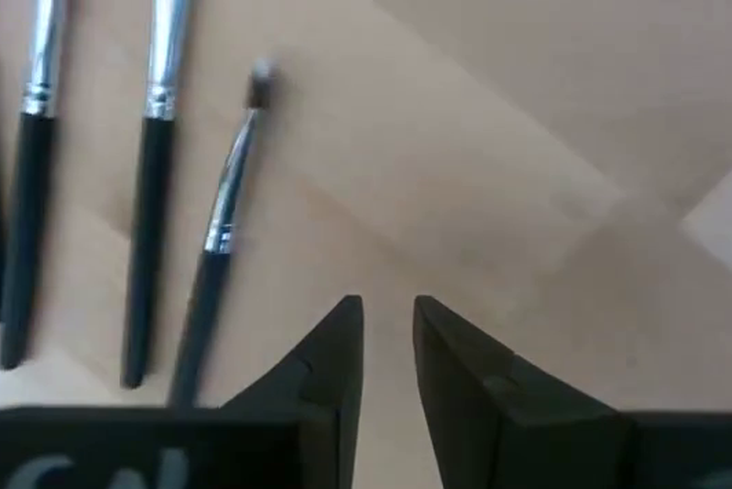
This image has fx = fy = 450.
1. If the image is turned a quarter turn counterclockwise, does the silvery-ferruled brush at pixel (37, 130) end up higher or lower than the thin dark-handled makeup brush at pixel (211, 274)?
lower
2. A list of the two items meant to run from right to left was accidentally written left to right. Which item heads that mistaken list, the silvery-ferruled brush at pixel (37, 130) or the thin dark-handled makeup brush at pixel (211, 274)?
the silvery-ferruled brush
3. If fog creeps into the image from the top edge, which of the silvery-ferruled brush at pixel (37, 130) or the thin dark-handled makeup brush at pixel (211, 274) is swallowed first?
the silvery-ferruled brush
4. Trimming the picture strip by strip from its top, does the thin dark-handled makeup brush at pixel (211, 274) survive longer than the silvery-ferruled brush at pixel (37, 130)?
yes
